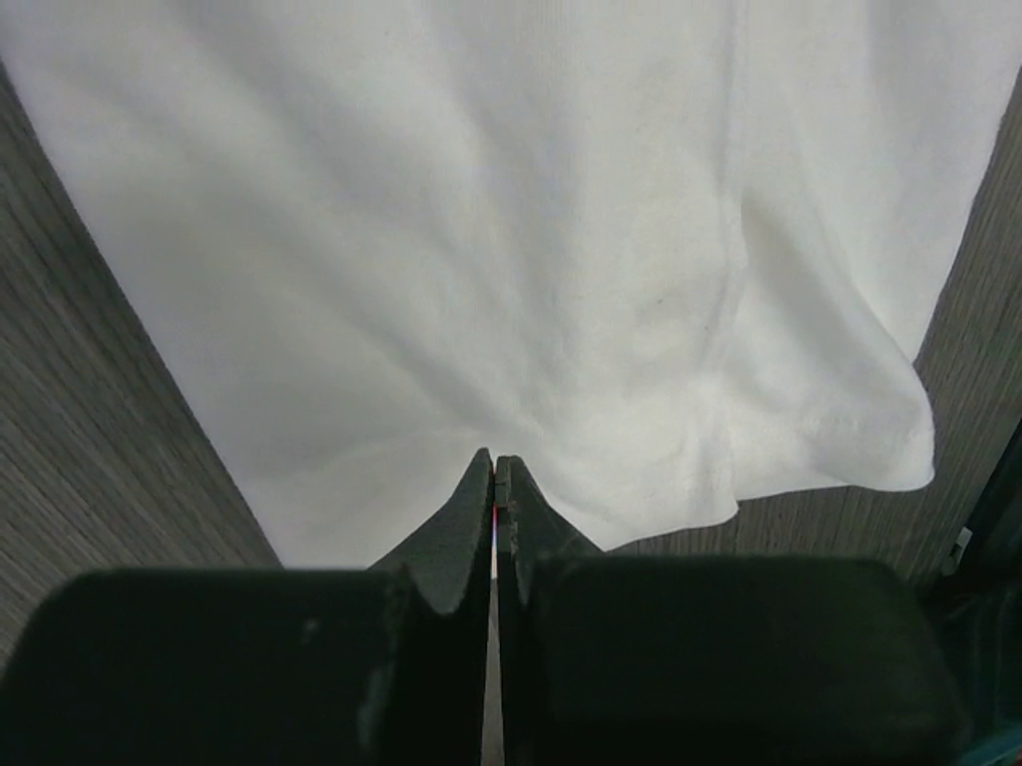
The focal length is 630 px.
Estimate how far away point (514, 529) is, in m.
0.096
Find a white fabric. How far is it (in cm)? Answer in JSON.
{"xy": [629, 246], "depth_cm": 14.1}
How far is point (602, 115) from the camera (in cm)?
12.4
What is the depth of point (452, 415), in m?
0.164
